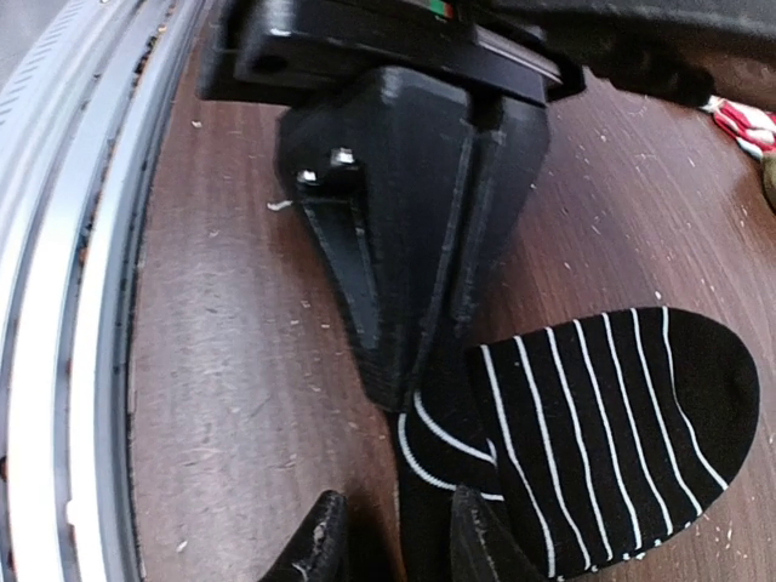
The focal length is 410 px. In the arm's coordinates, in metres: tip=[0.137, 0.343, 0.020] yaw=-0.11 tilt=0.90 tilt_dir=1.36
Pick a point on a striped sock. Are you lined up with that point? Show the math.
Striped sock: at (612, 427)
Where the gripper would land, going straight down: (395, 507)
Gap right in the image ≈ 0.071 m
Gap up in the image ≈ 0.019 m
Image right, in the arm's axes = (cos(yaw), sin(yaw)) = (cos(-0.11), sin(-0.11)) = (0.994, -0.110)
Image up, in the arm's axes = (-sin(yaw), cos(yaw)) = (0.110, 0.994)
Move = gap right × image right + gap up × image up = 0.071 × (0.994, -0.110) + 0.019 × (0.110, 0.994) = (0.073, 0.011) m
New position = tip + move = (0.137, 0.343) + (0.073, 0.011) = (0.210, 0.354) m
Length of the move = √(0.073² + 0.011²) = 0.074 m
Lined up (within 0.02 m)? 0.074 ≥ 0.02, so no
